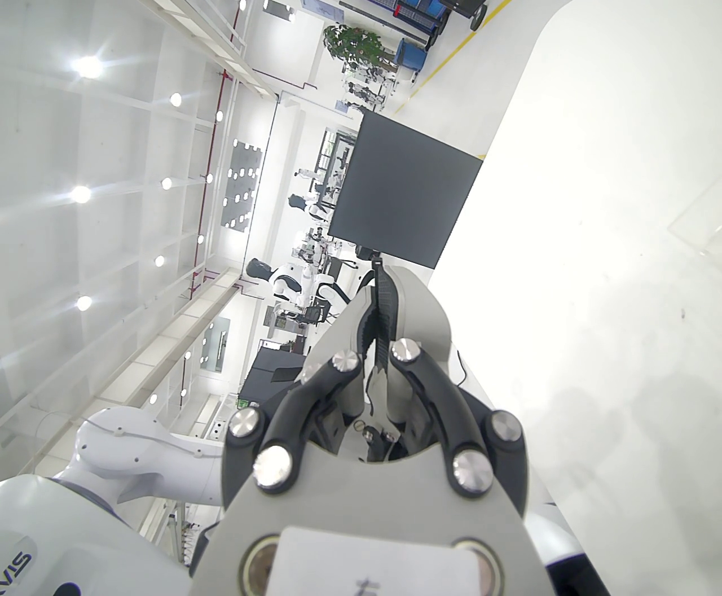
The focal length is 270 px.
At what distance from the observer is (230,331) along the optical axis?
625.9cm

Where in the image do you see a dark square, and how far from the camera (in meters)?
[406, 192], 1.551 meters

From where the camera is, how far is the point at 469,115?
2.42 metres

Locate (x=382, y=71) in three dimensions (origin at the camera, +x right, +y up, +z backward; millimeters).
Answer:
(212, 4005, -4966)

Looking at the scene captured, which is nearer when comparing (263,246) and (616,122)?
(616,122)

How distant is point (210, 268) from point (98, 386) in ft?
10.95

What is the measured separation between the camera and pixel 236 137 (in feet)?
20.39

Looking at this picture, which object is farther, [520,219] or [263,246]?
[263,246]

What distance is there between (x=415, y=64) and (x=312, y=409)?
5930 mm

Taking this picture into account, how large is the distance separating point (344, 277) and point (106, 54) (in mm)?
4704

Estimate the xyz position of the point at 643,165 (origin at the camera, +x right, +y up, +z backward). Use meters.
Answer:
(0.263, 0.117, -0.251)

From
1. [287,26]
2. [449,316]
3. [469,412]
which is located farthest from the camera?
[287,26]

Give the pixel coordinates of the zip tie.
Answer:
(376, 264)

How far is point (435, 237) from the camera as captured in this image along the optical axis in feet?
5.60

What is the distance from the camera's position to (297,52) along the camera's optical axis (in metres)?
5.52

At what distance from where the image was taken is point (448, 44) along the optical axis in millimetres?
3562

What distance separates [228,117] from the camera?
5949mm

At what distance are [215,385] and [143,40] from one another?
260.29 inches

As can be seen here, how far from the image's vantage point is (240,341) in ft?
20.62
